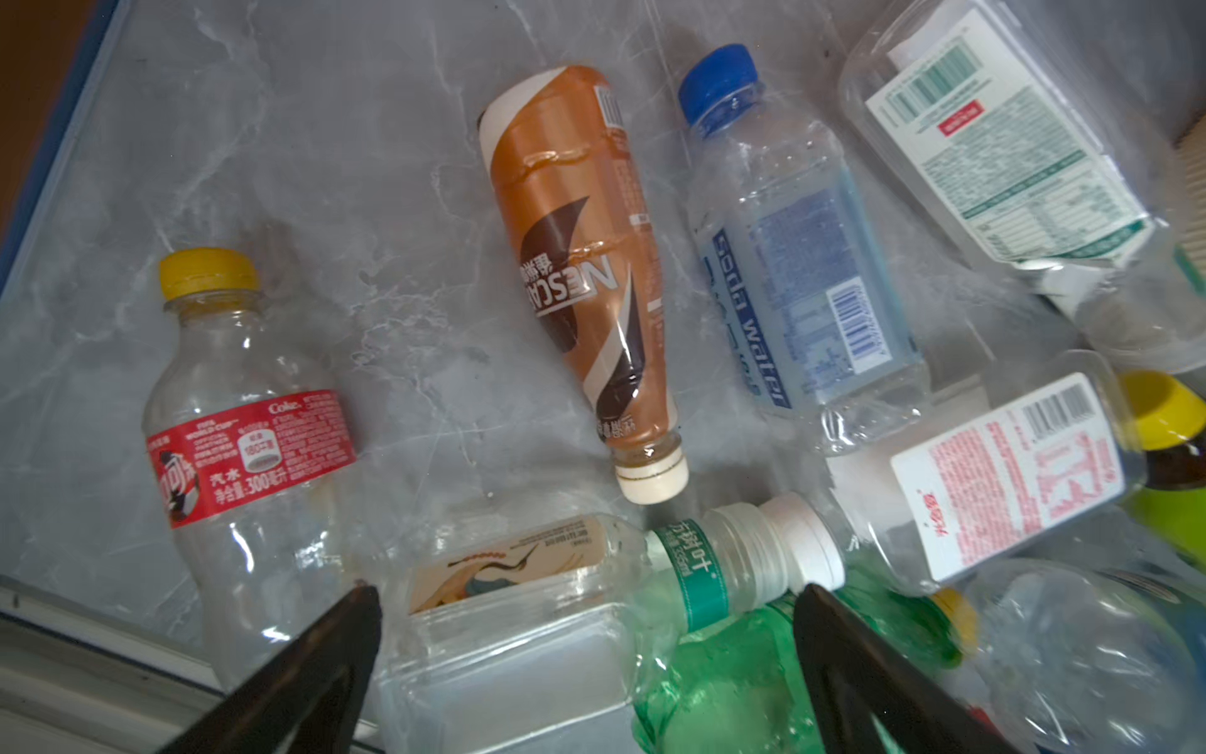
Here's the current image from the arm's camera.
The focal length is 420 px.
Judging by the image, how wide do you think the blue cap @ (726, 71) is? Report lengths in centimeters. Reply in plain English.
Maybe 1.8cm.
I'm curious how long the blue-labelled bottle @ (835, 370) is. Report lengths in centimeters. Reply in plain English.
It's about 16.0cm long.
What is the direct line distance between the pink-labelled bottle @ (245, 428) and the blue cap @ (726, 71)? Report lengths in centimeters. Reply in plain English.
approx 22.2cm
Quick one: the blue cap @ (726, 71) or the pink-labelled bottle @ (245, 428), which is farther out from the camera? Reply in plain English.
The blue cap sits farther back.
